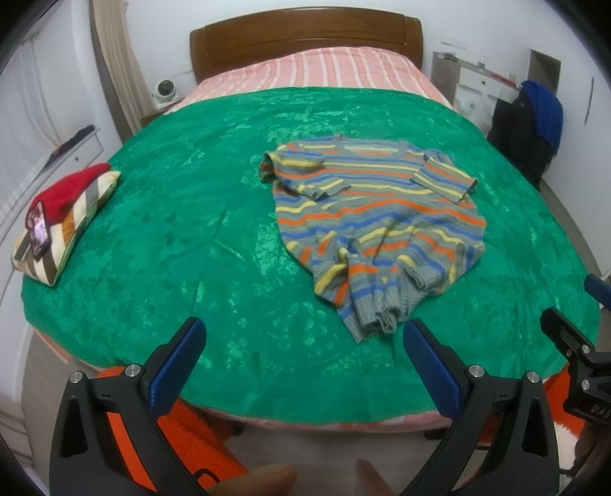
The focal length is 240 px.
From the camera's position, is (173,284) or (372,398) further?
(173,284)

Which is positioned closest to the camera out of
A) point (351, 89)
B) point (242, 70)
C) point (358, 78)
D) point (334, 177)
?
point (334, 177)

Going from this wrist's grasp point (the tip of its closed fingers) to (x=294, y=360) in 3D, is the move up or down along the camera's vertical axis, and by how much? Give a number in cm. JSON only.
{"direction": "down", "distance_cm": 7.9}

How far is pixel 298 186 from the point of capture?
370 millimetres

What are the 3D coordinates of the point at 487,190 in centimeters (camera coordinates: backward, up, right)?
(-38.6, 13.6, 41.1)

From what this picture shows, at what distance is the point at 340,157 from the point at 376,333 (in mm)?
372

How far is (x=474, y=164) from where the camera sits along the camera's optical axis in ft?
1.460

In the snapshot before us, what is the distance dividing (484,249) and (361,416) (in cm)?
27.0

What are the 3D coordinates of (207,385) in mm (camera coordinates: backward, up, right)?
(-210, -145, -103)

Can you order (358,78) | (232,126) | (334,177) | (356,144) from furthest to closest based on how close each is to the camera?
(358,78) → (232,126) → (356,144) → (334,177)

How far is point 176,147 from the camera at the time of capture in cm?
58.5

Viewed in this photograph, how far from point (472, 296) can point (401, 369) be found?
5.57 inches

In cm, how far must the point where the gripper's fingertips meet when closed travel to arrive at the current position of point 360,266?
12.0

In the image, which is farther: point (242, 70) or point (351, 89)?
point (242, 70)

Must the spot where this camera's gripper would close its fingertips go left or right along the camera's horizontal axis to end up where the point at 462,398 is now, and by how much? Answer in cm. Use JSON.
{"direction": "right", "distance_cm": 5.4}

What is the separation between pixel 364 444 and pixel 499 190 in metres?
0.789

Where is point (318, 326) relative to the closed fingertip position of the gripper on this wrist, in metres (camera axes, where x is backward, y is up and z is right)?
(-0.116, -0.046, 0.018)

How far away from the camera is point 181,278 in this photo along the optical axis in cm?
29.7

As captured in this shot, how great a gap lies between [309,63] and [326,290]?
1.511 metres

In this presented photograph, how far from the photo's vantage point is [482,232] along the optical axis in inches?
11.38

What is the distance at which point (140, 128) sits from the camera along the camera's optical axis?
154.5 cm

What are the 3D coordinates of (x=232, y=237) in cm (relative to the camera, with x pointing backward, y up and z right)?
(-33.8, 2.2, -10.4)

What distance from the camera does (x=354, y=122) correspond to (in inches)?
23.64

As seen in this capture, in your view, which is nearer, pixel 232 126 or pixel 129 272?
pixel 129 272

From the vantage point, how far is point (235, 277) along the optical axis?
293 mm

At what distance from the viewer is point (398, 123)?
596 millimetres

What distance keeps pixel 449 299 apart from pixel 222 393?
288 millimetres
